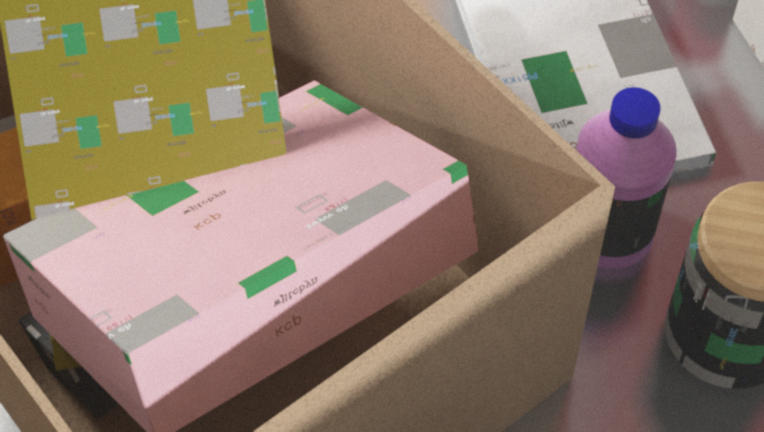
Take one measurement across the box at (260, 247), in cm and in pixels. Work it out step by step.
Real size ~ 24.0 cm
Edge pixels: (63, 346), (446, 155)
Apparent size = sqrt((446 - 63)**2 + (346 - 155)**2) = 428 px
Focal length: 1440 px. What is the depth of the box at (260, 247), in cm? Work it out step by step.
Depth = focal length * real size / apparent size = 1440 * 24.0 / 428 = 80.7 cm
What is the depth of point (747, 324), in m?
0.853
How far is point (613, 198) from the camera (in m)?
0.909
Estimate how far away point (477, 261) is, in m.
0.945
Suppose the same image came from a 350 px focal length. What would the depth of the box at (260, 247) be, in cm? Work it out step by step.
Depth = focal length * real size / apparent size = 350 * 24.0 / 428 = 19.6 cm
